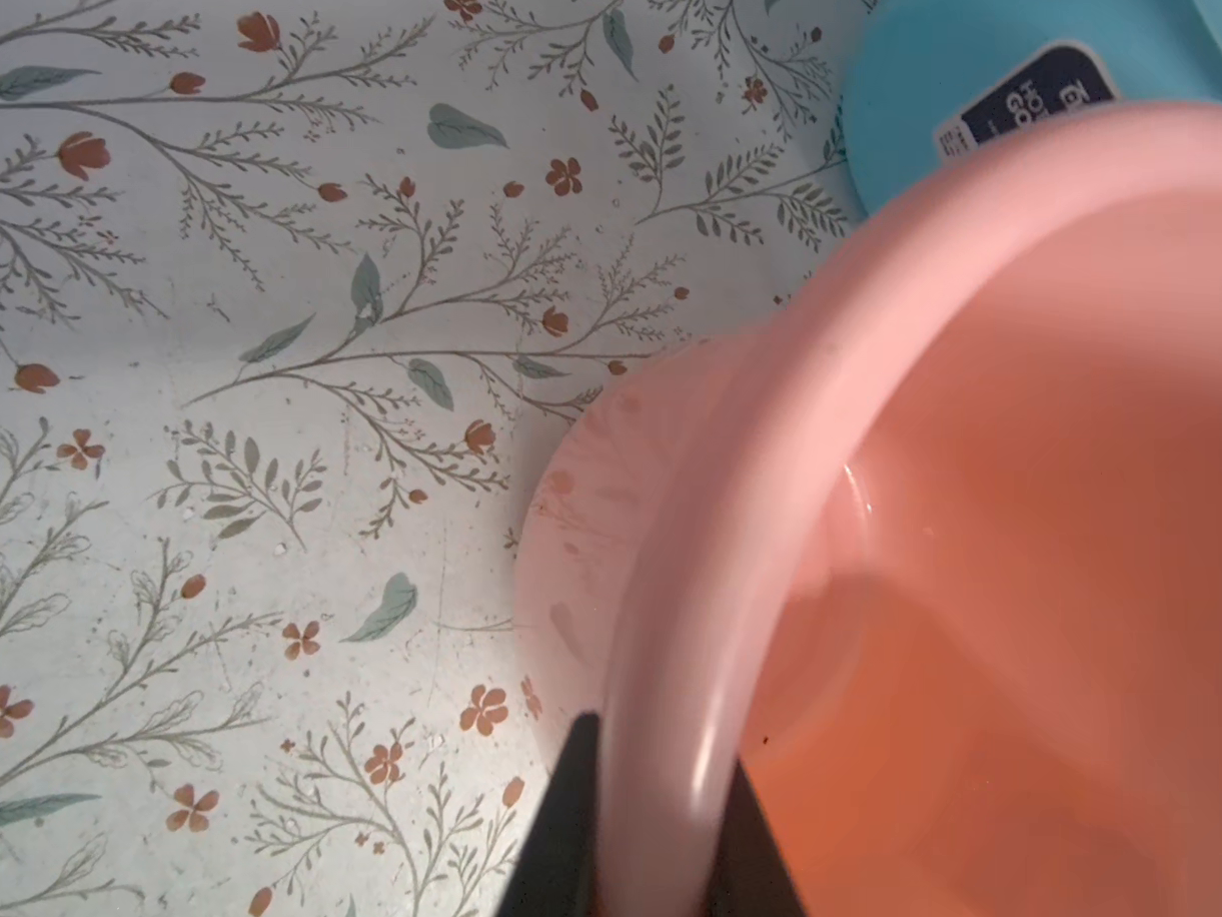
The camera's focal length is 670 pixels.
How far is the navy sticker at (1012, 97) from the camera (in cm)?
22.1
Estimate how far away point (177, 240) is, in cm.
24.1
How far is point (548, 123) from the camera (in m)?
0.29
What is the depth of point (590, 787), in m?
0.07
